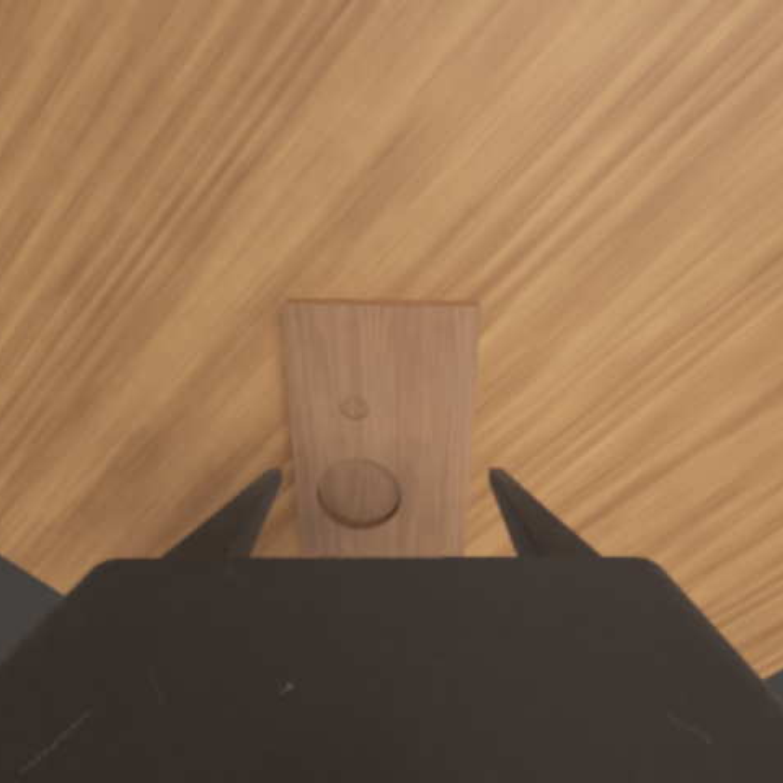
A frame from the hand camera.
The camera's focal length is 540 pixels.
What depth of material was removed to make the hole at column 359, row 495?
0.3 in.
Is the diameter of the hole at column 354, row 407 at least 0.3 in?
Yes.
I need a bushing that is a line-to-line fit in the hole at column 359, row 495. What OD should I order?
1.6 in.
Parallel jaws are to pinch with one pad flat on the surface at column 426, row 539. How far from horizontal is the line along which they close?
90°.
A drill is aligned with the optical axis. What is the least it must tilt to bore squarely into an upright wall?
67°.
